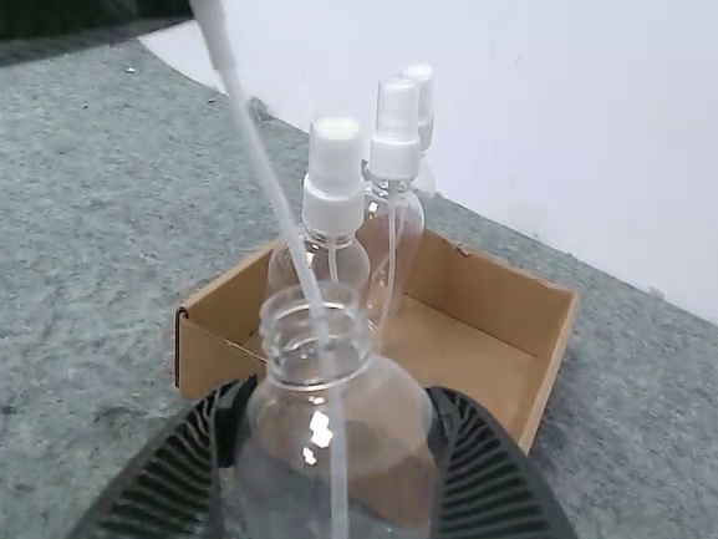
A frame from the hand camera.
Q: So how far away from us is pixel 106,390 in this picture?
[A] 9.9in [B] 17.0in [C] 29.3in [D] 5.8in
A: A
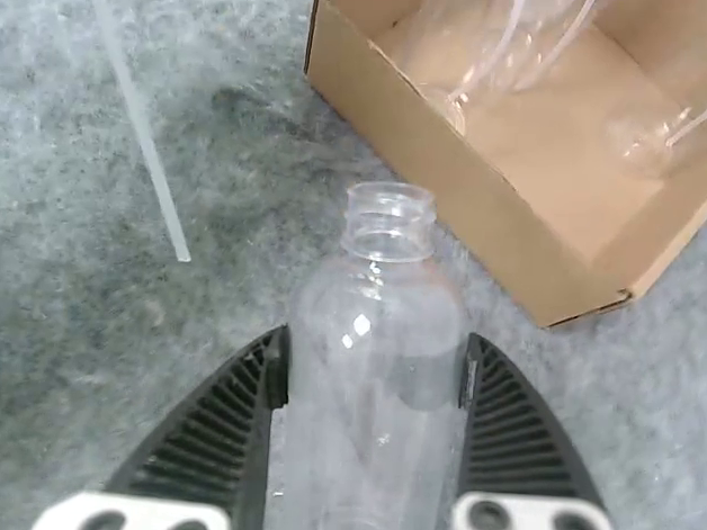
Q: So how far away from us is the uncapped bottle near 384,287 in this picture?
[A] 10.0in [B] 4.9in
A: B
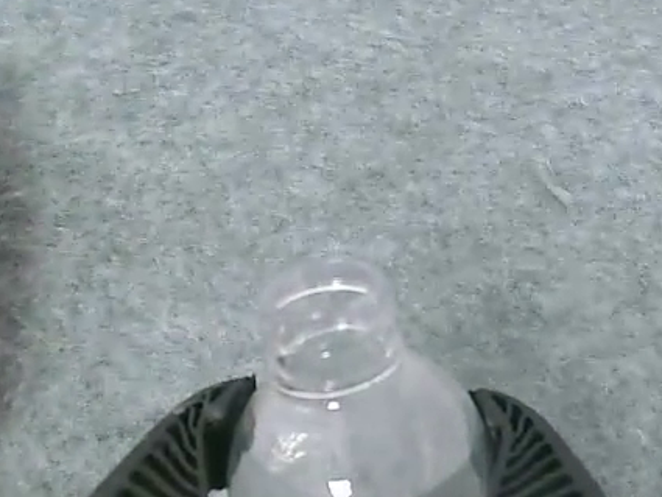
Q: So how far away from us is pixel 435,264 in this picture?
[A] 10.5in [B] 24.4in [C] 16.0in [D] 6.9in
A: A
